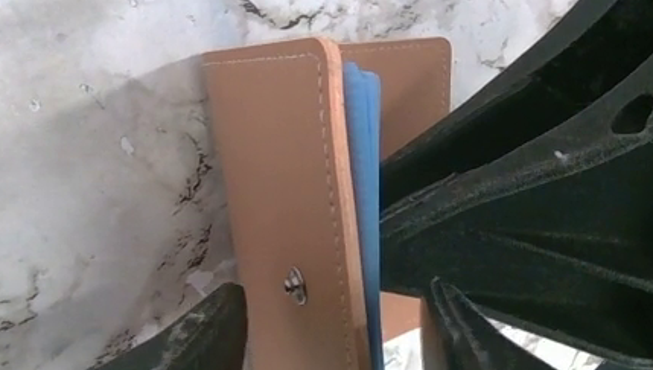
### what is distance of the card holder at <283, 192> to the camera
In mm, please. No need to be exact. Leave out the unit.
147

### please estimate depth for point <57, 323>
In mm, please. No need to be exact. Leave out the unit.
164

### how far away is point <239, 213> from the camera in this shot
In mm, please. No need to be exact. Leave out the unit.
176

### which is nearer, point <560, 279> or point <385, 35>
point <560, 279>

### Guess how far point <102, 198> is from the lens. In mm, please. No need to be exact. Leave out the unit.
168

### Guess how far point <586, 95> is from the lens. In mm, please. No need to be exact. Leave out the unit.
159

